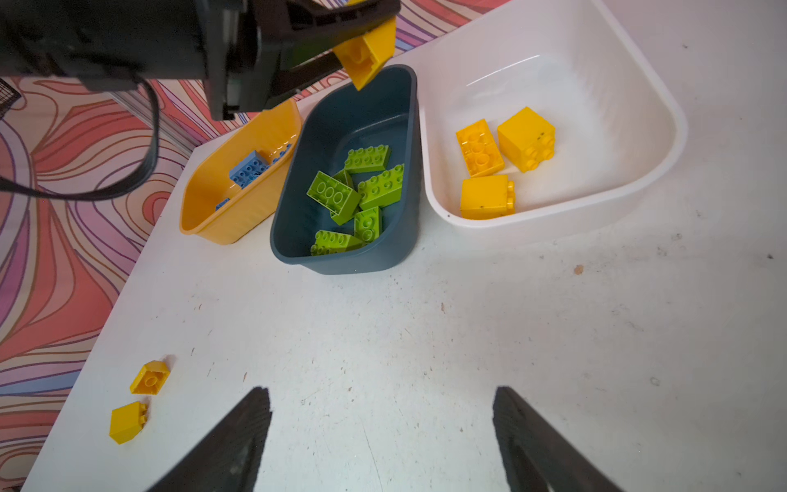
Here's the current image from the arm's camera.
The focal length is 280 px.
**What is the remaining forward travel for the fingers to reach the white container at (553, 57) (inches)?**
11.6

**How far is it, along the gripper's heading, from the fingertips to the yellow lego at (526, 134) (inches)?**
7.9

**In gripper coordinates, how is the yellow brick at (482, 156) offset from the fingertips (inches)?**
4.2 right, 1.5 up, 8.6 forward

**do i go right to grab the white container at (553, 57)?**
Yep

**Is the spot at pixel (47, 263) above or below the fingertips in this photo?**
Above

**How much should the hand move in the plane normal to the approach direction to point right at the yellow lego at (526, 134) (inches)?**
5.4 right, 2.3 up

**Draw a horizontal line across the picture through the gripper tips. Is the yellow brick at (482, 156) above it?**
Yep

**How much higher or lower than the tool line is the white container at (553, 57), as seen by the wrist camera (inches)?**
4.9 up

